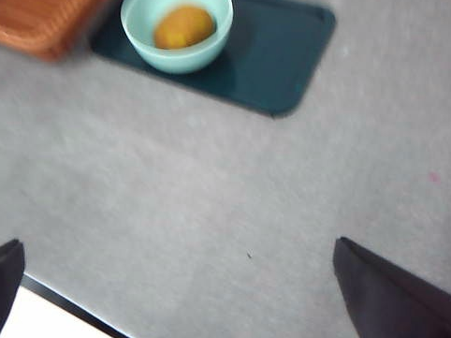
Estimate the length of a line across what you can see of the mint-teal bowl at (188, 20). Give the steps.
True size ≈ 12.1 cm
Edge pixels: (121, 20), (232, 20)
Apparent size = 232 - 121 = 111 px
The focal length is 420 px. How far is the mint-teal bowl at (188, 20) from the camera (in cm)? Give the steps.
Distance from the camera = focal length * true size / apparent size = 420 * 12.1 / 111 = 45.8 cm
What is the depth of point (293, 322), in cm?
35.1
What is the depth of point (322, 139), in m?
0.429
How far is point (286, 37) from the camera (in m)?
0.494
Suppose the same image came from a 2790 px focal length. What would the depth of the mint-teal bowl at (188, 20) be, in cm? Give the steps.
Distance from the camera = focal length * true size / apparent size = 2790 * 12.1 / 111 = 304.1 cm
